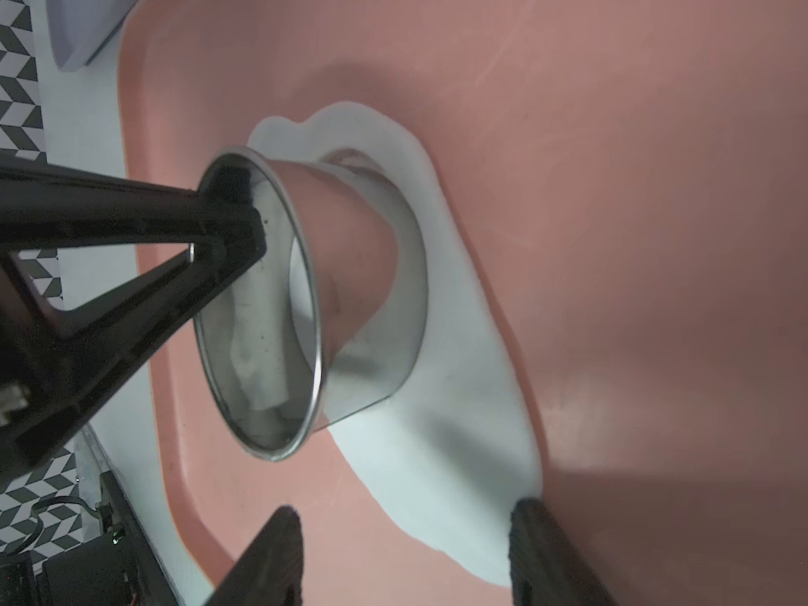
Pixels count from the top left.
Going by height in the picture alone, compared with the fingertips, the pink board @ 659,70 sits higher.
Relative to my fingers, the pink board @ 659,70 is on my right.
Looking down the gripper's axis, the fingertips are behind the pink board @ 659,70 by 1.2 centimetres.
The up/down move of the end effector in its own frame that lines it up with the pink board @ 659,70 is 8.5 centimetres up.
